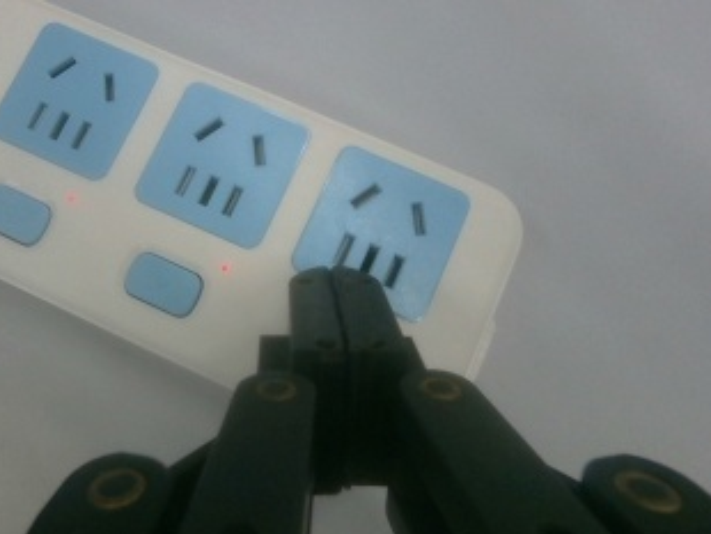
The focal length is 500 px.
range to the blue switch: 12.0 centimetres
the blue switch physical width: 1.1 centimetres
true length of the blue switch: 1.9 centimetres
